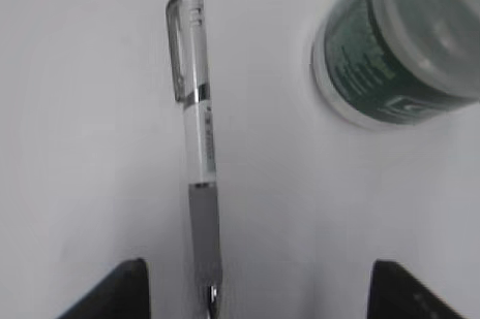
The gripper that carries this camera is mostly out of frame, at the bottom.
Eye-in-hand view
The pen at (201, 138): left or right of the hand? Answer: I'd say left.
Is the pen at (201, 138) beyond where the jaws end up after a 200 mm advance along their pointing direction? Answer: no
